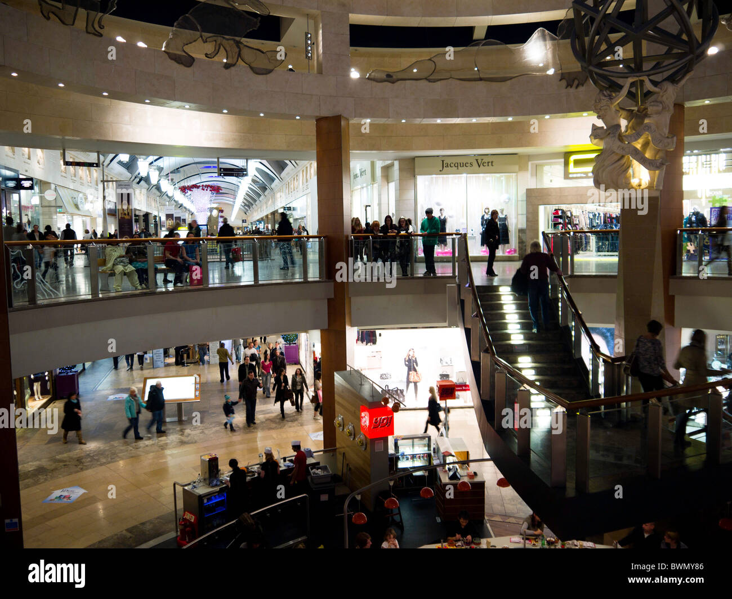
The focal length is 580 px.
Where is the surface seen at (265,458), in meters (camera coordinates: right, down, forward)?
(-2.08, 3.30, 12.04)

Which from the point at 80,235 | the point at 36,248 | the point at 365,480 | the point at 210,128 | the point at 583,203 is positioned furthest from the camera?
the point at 80,235

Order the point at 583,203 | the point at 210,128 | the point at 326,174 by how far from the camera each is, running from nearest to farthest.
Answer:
1. the point at 326,174
2. the point at 210,128
3. the point at 583,203

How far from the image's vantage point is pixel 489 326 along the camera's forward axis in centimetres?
1131

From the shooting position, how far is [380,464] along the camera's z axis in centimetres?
1167

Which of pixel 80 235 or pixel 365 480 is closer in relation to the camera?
pixel 365 480

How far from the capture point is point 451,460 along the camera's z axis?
1316 cm

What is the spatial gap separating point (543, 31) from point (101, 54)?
10600mm

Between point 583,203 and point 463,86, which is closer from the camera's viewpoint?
point 463,86

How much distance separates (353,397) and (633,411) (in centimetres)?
677

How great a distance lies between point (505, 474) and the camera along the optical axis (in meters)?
8.08

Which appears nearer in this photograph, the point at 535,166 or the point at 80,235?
the point at 535,166

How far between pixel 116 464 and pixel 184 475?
6.71ft

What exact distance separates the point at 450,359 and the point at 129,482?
10091 mm

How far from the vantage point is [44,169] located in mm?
20844

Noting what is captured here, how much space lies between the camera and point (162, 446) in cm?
1555

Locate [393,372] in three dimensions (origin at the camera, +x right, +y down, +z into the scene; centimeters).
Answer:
(90, 236, 1873)

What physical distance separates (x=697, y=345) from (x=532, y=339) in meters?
3.04

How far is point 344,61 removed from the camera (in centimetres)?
1417

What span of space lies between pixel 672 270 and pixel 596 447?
839 centimetres

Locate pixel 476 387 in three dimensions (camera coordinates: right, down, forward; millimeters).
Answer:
(1884, 1506, 9906)

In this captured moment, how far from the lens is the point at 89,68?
35.6 ft

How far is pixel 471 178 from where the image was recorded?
21.9 metres
